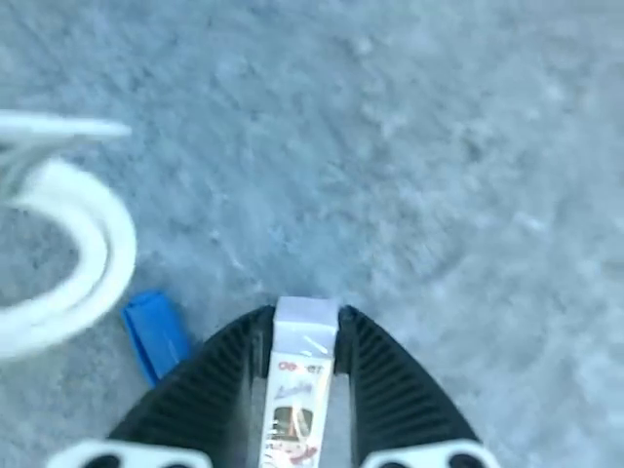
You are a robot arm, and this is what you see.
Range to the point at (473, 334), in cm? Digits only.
15.1

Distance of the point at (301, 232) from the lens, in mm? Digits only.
144

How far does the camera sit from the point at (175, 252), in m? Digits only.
0.146

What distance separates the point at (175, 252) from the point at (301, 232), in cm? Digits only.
4.3

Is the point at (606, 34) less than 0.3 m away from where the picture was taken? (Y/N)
Y

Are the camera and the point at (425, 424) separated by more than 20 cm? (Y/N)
N

